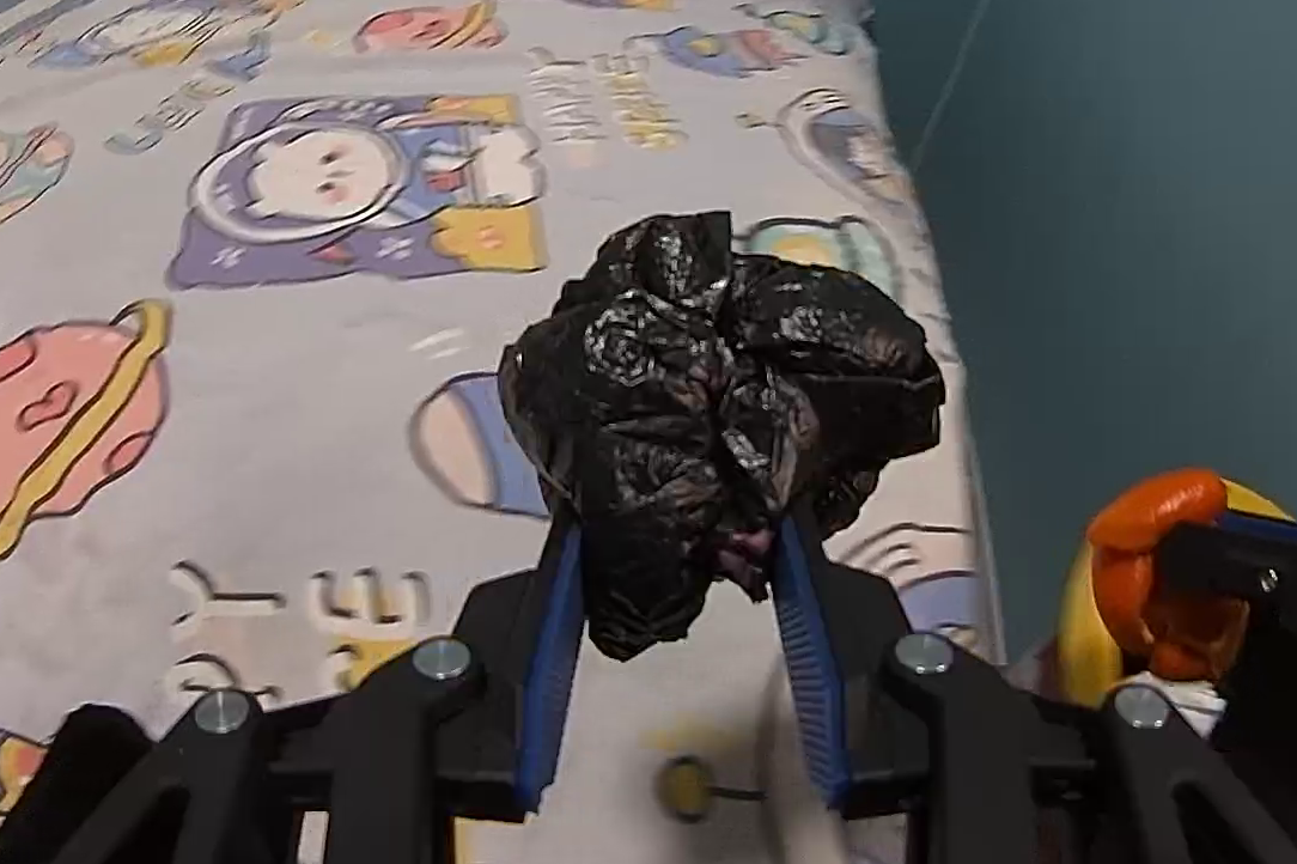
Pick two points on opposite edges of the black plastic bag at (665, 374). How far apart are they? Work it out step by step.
Physical size: about 5.1 cm
Opposite edges: (584, 275), (782, 515)
Apparent size = sqrt((782 - 584)^2 + (515 - 275)^2) = 311 px
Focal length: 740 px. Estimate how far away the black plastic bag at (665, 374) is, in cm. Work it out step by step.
Depth = focal length * physical size / apparent size = 740 * 5.1 / 311 = 12.1 cm
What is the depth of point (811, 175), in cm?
62.0
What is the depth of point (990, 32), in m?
1.428
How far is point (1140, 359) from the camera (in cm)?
73.1
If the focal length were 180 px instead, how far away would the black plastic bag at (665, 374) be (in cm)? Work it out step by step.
Depth = focal length * physical size / apparent size = 180 * 5.1 / 311 = 3.0 cm
